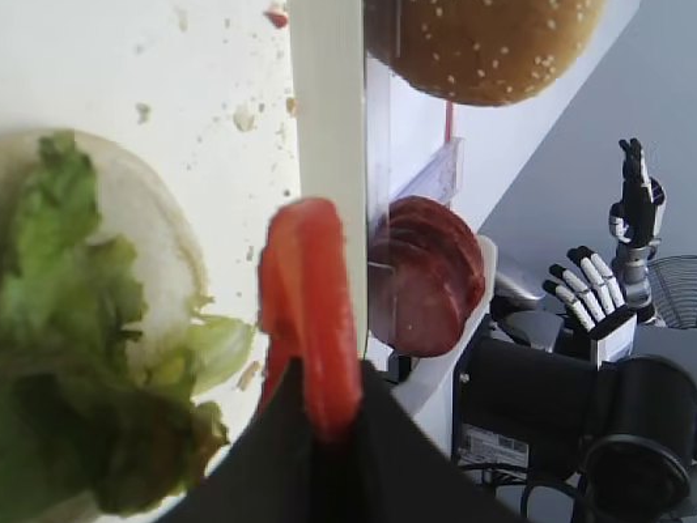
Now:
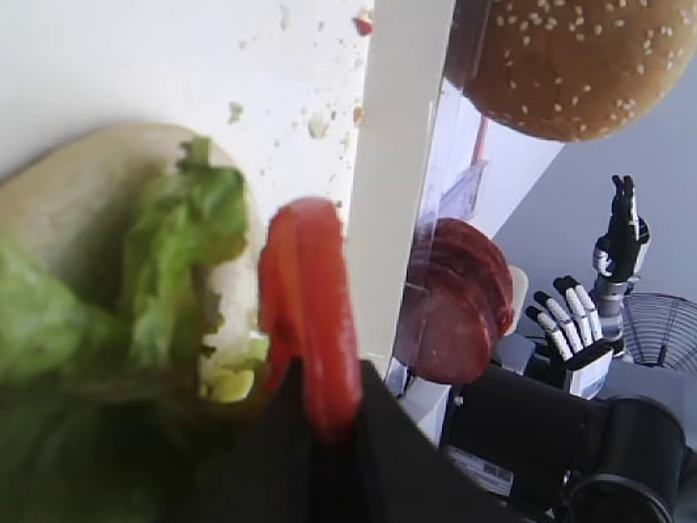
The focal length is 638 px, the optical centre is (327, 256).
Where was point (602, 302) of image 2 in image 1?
[626, 269]
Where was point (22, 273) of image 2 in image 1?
out of view
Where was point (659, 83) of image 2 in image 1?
[574, 35]
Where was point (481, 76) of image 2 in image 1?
[405, 52]
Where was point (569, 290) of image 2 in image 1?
[584, 260]
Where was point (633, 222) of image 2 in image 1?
[645, 184]
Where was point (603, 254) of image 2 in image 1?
[619, 220]
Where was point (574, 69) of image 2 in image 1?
[489, 34]
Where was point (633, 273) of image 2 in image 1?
[653, 236]
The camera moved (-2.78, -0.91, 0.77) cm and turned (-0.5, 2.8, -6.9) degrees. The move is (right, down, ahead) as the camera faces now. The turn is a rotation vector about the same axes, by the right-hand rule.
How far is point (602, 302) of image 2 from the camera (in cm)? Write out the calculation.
Same point in image 1: (626, 269)
Lens distortion: small
Corrected for the turn = (626, 269) rotated by (0.5, -2.8, 6.9) degrees = (585, 296)
Shift in x = 585 - 602 = -17 px
Pixels from centre = 585 - 327 = 258 px
Depth = (focal length · move right - pixels from centre · move ahead) / shift = (638 · (-2.78) - 258 · 0.77) / (-17) = (-1773.64 - 198.66) / (-17) = -1972.3 / (-17) = 116.0 cm
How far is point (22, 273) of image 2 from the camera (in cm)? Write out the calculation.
Same point in image 1: out of view, so can't triangulate
Estimated depth ≈ 7.6 cm
